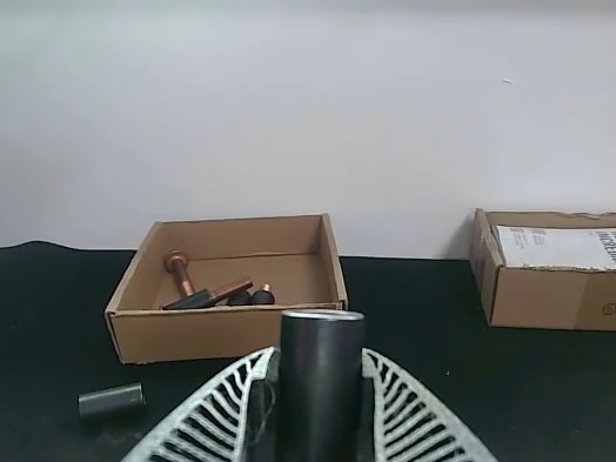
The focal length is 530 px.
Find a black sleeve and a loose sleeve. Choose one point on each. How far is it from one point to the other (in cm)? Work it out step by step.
Black sleeve: pixel (320, 401), depth: about 11.9 cm
Loose sleeve: pixel (112, 401), depth: about 32.0 cm
Offset in the image plane: about 13.7 cm
Depth offset = 32.0 - 11.9 = 20.1 cm
Total distance = sqrt(offset in the image plane^2 + depth offset^2) = sqrt(13.7^2 + 20.1^2) = 24.3 cm
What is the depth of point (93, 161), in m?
0.479
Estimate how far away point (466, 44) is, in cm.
41.2
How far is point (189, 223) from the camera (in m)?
0.475
